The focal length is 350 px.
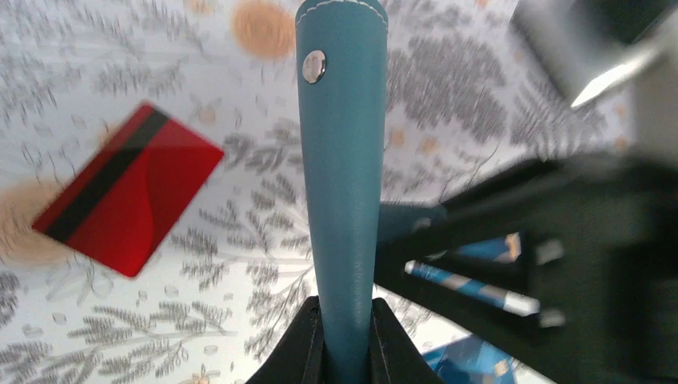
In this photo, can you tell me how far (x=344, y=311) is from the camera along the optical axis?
7.2 cm

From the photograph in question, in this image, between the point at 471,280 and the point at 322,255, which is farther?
the point at 471,280

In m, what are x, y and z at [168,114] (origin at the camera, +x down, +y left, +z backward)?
(-0.044, 0.100, -0.200)

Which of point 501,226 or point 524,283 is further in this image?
point 524,283

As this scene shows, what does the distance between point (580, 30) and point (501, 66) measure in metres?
0.249

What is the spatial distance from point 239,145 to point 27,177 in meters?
0.104

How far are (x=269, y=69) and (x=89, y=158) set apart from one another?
118 millimetres

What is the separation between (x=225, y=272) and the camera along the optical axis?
0.193m

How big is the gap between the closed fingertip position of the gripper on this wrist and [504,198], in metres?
0.063

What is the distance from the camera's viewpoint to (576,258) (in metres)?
0.097

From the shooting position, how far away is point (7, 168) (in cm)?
16.6

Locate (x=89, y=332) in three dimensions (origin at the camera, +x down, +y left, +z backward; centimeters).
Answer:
(6.7, 12.0, -16.3)

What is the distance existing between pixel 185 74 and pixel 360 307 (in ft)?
0.639

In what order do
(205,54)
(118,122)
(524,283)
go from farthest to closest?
(205,54), (118,122), (524,283)

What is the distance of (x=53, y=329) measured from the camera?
6.23 inches

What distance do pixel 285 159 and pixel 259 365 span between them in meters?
0.120

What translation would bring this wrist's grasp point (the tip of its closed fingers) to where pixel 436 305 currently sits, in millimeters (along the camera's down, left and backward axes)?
(9, -35, -36)

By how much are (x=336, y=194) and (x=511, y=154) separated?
28.3 cm

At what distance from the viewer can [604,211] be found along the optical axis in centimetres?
9.3

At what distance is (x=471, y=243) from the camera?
11.6 cm

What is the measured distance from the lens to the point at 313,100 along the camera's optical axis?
0.224ft

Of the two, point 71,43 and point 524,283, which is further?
point 71,43

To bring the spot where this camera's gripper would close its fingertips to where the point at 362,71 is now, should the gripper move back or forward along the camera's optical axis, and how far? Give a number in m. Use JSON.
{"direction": "back", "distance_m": 0.027}

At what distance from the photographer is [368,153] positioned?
2.74 inches

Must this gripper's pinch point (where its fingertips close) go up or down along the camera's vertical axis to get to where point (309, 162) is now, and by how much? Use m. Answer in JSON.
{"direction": "up", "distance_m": 0.040}

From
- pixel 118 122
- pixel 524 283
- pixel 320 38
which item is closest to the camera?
pixel 320 38

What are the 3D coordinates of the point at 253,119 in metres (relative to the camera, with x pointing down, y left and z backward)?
(-0.045, 0.056, -0.220)
